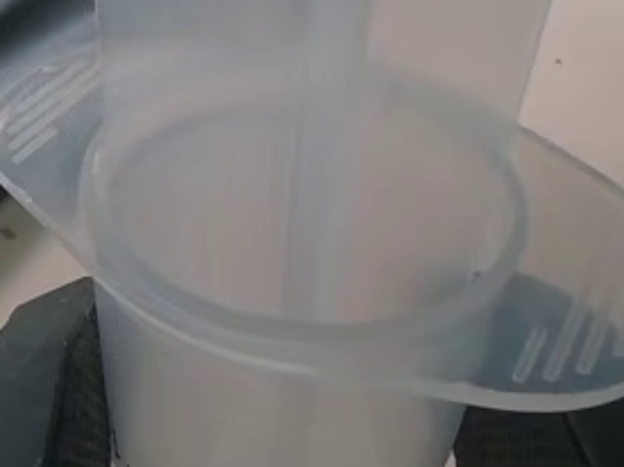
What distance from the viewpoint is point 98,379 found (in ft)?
0.27

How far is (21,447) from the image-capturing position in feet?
0.21

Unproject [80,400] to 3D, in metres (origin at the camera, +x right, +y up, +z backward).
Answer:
(-0.019, -0.014, -0.074)

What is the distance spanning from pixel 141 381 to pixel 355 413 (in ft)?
0.06

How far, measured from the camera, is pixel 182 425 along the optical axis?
75mm

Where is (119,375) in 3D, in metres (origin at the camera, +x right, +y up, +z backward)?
(-0.017, -0.013, -0.079)

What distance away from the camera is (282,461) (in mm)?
75

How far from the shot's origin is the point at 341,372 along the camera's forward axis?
0.07 metres

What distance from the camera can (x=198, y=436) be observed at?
75mm

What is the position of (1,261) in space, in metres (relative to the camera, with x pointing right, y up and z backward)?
(-0.116, -0.011, -0.325)

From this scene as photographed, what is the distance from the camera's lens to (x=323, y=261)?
6.7cm

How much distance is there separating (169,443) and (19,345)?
1.6 cm

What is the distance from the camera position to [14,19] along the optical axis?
41.7cm

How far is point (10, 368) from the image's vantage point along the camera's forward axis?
73mm
